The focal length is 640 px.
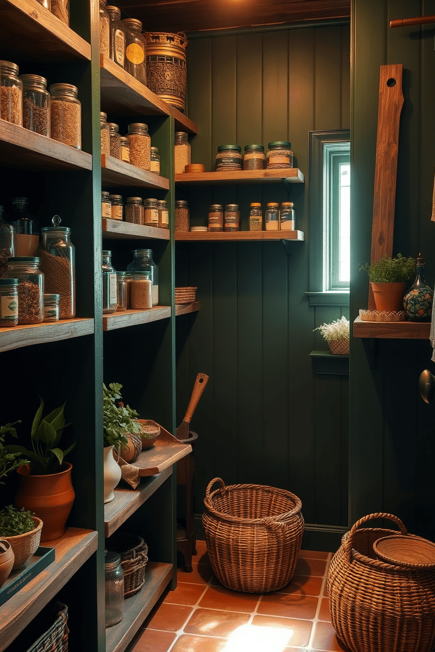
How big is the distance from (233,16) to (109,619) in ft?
8.72

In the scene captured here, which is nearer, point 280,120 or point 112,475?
point 112,475

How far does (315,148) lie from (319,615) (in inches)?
83.1

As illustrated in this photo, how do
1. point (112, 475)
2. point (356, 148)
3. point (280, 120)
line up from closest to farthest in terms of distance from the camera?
point (112, 475), point (356, 148), point (280, 120)

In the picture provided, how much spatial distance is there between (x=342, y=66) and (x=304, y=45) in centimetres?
22

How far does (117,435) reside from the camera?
7.01 ft

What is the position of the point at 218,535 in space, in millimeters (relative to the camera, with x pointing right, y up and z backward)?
(2, -892, -2725)

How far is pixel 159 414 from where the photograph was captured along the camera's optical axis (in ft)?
9.13

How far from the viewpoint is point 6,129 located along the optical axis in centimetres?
139

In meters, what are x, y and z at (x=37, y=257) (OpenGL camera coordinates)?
(-0.45, 0.17, -1.61)

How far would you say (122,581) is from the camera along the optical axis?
91.4 inches

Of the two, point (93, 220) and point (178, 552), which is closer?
point (93, 220)

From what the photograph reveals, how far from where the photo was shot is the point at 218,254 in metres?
3.29

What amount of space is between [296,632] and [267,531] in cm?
39

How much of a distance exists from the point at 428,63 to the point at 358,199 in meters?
0.57

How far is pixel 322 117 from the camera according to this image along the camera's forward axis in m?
3.10

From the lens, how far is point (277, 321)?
3.24 meters

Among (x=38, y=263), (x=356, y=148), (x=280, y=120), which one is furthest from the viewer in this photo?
(x=280, y=120)

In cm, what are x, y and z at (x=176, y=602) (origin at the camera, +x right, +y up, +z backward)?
(-17, -117, -272)

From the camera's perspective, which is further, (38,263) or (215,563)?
(215,563)

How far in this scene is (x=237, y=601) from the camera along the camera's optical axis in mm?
2714

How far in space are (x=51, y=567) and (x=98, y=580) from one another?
313mm

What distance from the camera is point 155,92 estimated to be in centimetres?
282
